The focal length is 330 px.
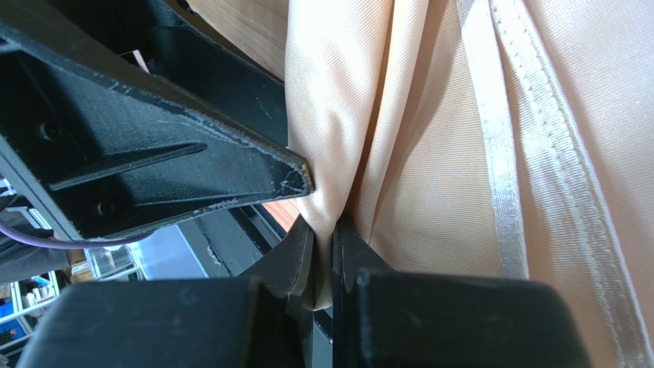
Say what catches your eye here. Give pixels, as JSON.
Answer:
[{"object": "stitched hem band", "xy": [499, 153]}]

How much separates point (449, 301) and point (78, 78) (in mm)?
114

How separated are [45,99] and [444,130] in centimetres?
12.5

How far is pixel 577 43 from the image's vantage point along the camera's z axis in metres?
0.075

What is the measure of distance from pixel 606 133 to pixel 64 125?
15.3 cm

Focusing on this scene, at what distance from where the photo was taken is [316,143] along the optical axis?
0.111 m

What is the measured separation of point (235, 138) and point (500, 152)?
78 mm

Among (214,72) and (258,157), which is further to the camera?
(214,72)

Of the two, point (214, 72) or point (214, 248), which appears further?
point (214, 248)

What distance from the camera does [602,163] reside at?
0.251 ft

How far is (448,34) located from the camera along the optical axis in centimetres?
9.6

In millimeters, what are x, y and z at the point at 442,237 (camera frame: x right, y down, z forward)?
(42, 19, 114)

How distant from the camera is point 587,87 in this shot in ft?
0.248

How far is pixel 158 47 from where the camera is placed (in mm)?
137

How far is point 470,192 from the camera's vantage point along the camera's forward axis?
10.2 cm

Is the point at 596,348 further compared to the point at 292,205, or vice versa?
the point at 292,205

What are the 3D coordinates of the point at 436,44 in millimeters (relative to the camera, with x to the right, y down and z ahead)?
(34, -42, 99)

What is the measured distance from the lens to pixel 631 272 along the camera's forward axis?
78mm
